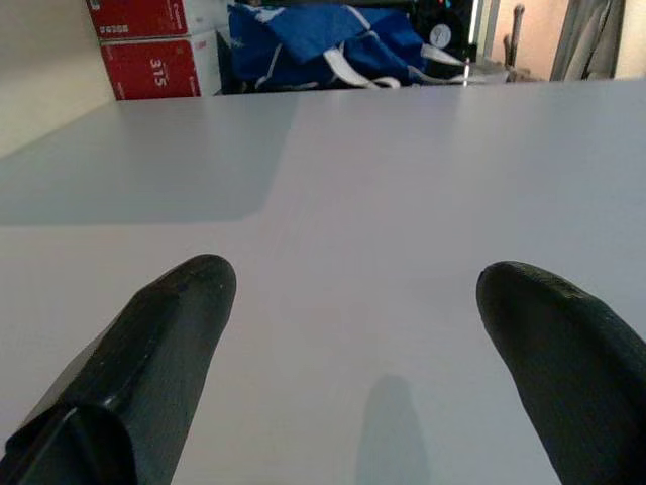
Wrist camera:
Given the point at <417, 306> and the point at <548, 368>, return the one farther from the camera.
point at <417, 306>
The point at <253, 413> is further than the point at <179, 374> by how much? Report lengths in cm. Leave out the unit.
8.8
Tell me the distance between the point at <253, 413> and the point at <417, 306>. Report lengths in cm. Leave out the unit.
9.5
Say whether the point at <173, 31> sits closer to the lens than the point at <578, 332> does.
no
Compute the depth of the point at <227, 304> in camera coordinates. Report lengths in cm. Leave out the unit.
10.4
